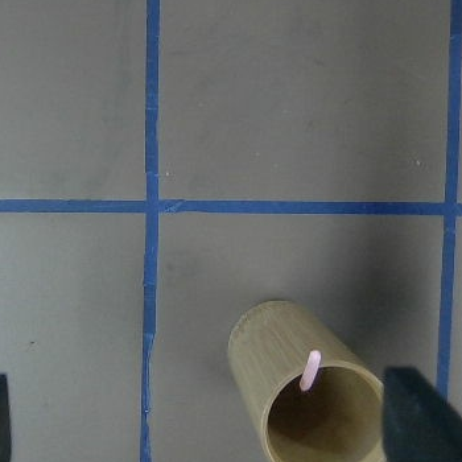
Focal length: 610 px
Which side of the fingers is the cylinder @ (x=321, y=432) on, and how far over? Answer: right by 110mm
How much does the wrist need to advance for the fingertips to be even with the cylinder @ (x=321, y=432)? Answer: 255mm
